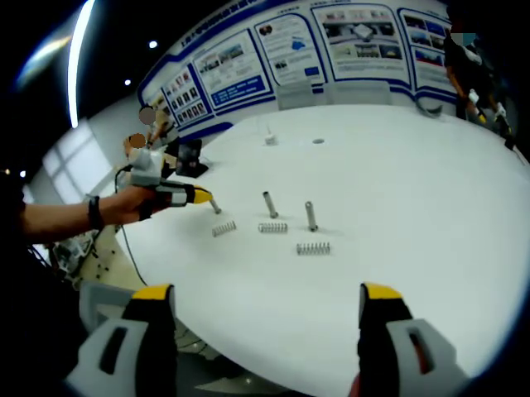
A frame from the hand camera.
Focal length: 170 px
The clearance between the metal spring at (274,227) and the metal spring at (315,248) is 1.8 in.
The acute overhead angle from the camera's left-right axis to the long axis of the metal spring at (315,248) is 11 degrees.
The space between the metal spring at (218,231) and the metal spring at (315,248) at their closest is 5.7 in.
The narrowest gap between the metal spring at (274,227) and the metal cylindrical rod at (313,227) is 1.6 in.
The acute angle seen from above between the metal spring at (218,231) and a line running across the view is 13 degrees.
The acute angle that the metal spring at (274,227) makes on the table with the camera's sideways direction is 12 degrees.
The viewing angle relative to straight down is 53 degrees.
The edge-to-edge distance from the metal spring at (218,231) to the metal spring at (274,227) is 2.2 in.
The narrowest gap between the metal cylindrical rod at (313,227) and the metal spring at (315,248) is 1.1 in.
